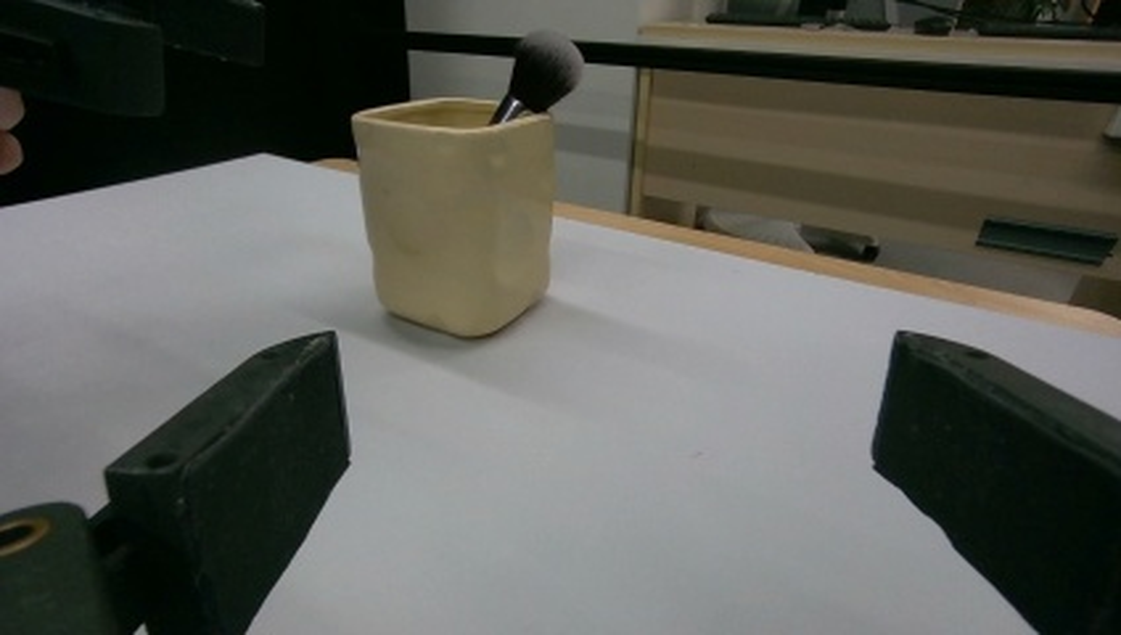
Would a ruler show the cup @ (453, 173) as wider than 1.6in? yes
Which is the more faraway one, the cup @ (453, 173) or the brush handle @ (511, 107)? the brush handle
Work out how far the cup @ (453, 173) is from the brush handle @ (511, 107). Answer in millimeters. around 64mm
